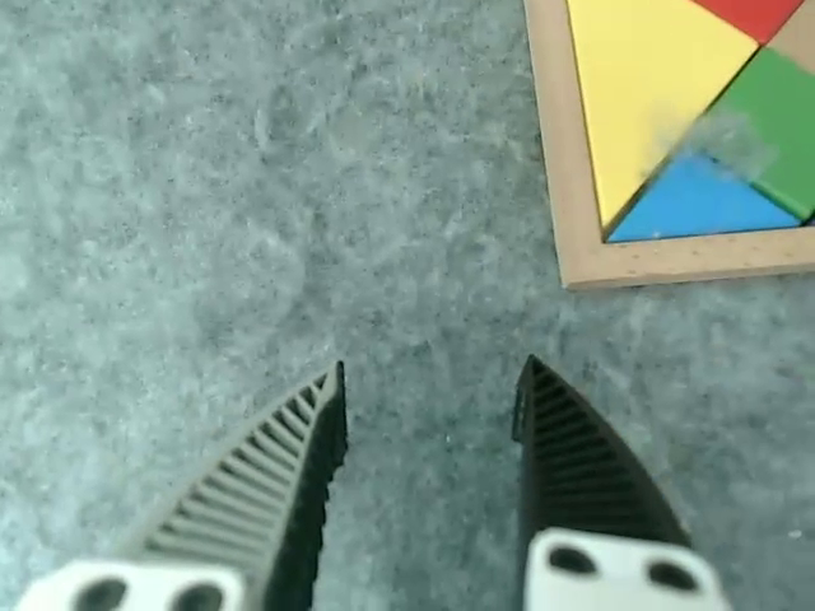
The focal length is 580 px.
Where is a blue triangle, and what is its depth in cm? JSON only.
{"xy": [694, 197], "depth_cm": 15.1}
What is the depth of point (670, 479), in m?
0.147
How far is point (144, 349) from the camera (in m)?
0.158
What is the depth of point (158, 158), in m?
0.167
